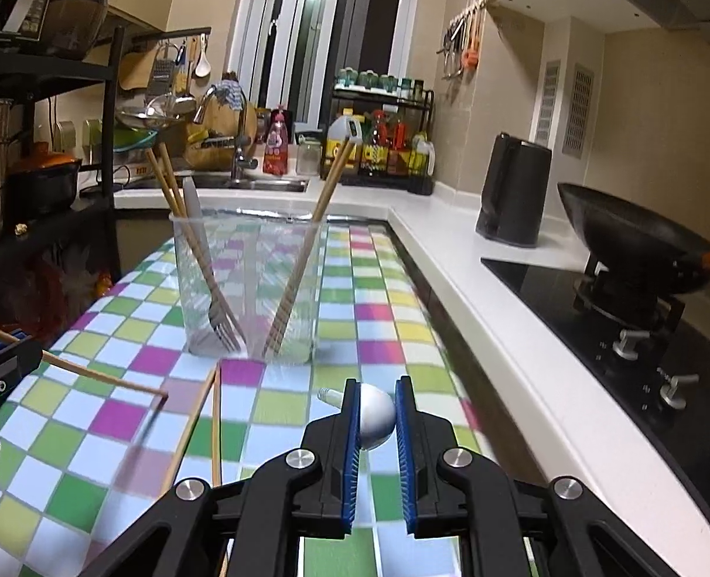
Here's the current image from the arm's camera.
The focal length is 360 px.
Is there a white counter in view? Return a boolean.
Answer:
True
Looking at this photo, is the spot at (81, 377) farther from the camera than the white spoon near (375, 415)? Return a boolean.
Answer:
True
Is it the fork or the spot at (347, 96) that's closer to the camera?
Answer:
The fork
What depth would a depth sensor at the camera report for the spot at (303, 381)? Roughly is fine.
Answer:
36 cm
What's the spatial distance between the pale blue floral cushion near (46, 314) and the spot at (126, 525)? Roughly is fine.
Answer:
I can't find the pale blue floral cushion in this picture.
